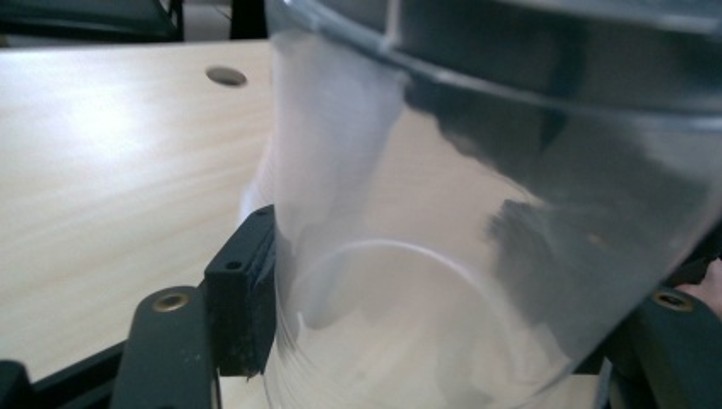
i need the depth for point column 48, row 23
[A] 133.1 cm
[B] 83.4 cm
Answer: B
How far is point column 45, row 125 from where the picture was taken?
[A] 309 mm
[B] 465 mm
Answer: A
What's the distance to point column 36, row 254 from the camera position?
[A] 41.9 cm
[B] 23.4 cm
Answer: B
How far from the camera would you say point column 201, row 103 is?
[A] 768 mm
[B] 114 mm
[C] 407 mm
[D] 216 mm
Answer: C
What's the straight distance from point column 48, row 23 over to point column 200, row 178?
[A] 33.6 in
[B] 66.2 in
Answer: A
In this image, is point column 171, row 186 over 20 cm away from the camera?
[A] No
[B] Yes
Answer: B
